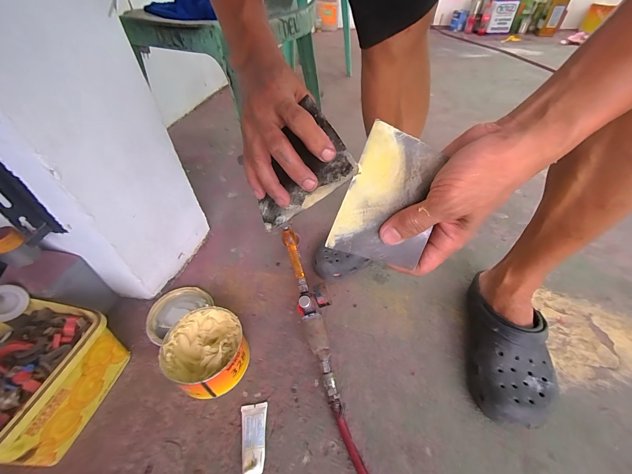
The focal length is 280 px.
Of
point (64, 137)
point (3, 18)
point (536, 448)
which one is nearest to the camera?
point (3, 18)

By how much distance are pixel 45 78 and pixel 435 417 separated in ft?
2.23

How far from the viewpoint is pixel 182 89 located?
1235 mm

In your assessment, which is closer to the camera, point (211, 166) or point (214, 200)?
point (214, 200)

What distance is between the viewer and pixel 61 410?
38.7 centimetres

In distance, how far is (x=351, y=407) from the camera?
43.2 centimetres

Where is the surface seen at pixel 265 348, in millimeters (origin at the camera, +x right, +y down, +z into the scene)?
(-91, 202, 506)

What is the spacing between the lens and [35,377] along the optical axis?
1.219 ft

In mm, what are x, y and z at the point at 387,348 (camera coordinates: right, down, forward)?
(127, 198, 496)

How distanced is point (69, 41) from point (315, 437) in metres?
0.62

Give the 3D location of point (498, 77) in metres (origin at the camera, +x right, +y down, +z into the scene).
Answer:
(1.000, -0.869, 1.527)

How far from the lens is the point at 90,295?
52.2cm

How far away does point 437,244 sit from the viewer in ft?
0.81

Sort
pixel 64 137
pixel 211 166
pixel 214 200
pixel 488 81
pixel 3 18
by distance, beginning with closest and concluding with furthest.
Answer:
1. pixel 3 18
2. pixel 64 137
3. pixel 214 200
4. pixel 211 166
5. pixel 488 81

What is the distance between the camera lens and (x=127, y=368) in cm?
48.9

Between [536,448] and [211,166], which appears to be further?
[211,166]

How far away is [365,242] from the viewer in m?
0.27

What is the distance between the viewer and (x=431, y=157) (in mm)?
242

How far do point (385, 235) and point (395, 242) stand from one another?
1.1cm

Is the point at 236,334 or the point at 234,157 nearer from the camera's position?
the point at 236,334

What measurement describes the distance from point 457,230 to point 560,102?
109 millimetres

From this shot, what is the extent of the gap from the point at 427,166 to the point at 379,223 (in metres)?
0.07

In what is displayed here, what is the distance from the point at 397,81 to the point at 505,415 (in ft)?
1.62
